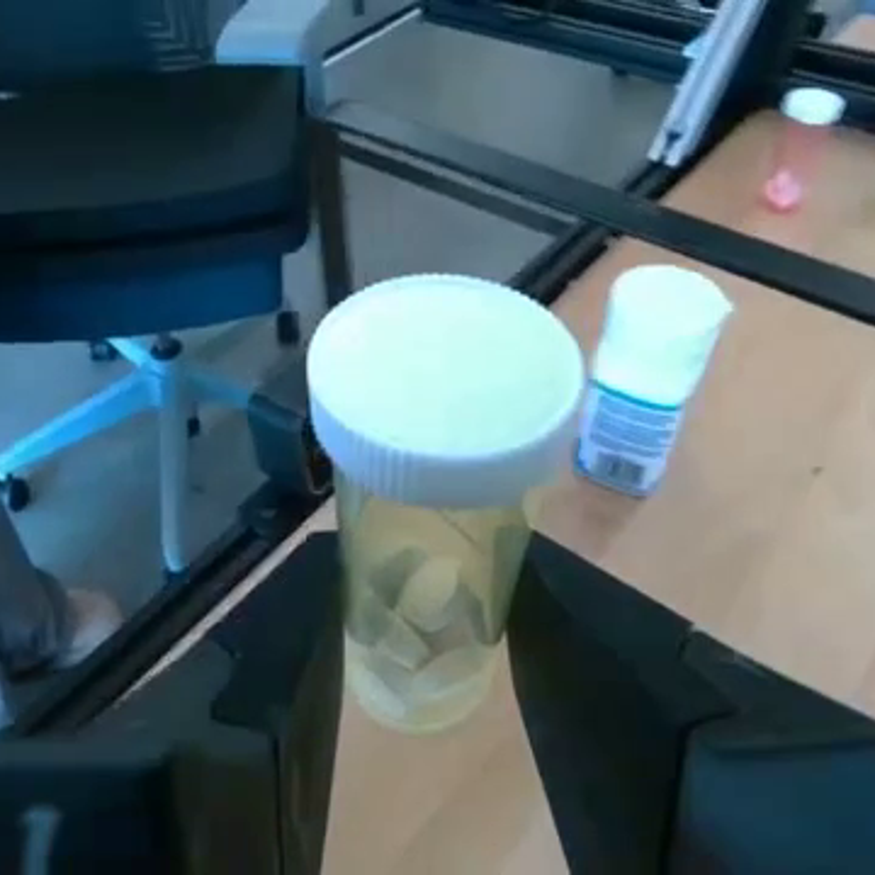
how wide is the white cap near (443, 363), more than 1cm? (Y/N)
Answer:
Y
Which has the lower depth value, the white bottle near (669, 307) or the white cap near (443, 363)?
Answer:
The white cap
